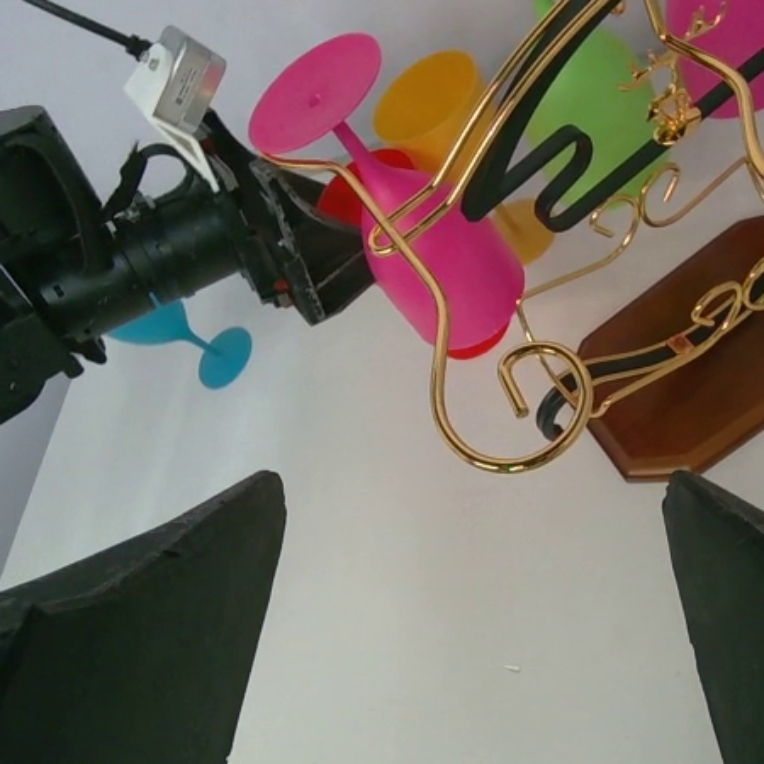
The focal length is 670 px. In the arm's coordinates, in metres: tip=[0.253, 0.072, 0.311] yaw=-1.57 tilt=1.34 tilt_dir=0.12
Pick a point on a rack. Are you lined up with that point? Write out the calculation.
Rack: at (749, 348)
Where the gripper would land if lowered straight down: (706, 619)
Offset right in the picture ≈ 0.052 m
Offset up in the picture ≈ 0.171 m
Picture right, in the arm's axes = (cos(yaw), sin(yaw)) = (cos(-1.57), sin(-1.57)) = (0.001, -1.000)
Picture up, in the arm's axes = (-sin(yaw), cos(yaw)) = (1.000, 0.001)
Move = offset right · picture right + offset up · picture up = 0.052 · (0.001, -1.000) + 0.171 · (1.000, 0.001) = (0.171, -0.052) m
Goal = tip + move = (0.253, 0.072) + (0.171, -0.052) = (0.424, 0.020) m
Length of the move = √(0.171² + (-0.052)²) = 0.179 m
Lined up (within 0.02 m)? 0.179 ≥ 0.02, so no
